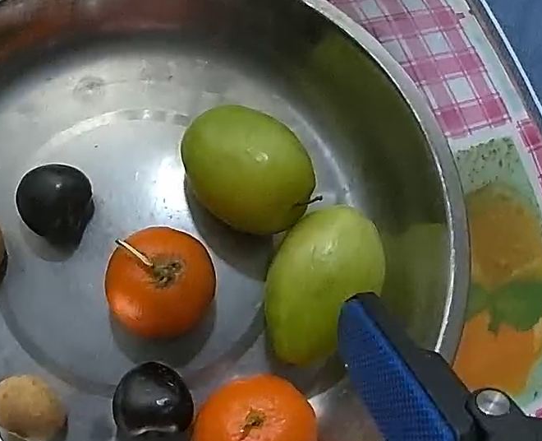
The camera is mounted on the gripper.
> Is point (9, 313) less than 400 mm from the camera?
yes
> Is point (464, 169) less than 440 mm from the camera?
yes
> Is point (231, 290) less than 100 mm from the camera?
no
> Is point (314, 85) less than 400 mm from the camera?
yes
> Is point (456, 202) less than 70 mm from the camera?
no
